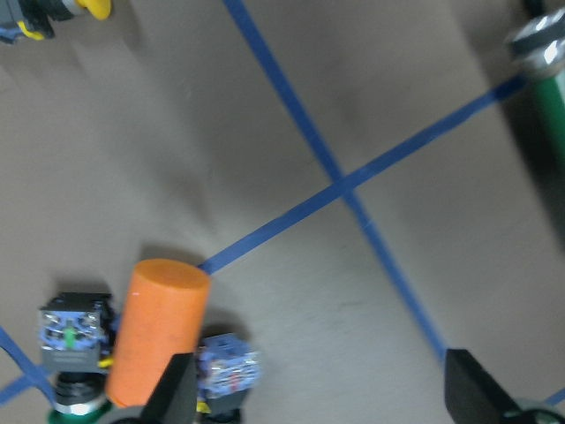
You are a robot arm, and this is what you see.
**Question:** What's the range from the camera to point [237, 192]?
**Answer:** ~26.5 cm.

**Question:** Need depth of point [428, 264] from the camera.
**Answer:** ~28.9 cm.

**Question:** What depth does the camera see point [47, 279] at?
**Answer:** ~26.1 cm.

